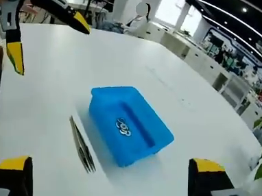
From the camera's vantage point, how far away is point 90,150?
0.802 ft

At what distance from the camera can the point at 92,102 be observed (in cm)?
30.0

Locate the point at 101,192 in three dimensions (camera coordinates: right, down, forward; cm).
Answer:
(-4.2, 15.1, 19.3)

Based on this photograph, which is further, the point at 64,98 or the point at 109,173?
the point at 64,98

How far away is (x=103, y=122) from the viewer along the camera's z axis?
0.27 meters

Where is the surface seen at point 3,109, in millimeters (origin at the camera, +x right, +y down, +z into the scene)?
(-251, 25, 207)

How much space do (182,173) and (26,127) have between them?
1.113 feet

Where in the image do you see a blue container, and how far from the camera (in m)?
(130,125), 0.334 m

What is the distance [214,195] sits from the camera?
2.37 inches

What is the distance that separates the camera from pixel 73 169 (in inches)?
7.94

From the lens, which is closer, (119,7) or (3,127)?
(3,127)

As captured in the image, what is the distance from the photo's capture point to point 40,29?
55.4 cm

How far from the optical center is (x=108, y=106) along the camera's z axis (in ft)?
1.14

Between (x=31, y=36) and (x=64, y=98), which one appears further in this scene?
(x=31, y=36)

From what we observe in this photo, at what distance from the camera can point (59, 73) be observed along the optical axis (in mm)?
367

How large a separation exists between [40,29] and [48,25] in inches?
3.43

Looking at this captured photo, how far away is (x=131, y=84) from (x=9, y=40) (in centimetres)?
39.4

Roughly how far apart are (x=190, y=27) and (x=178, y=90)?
251.93 inches
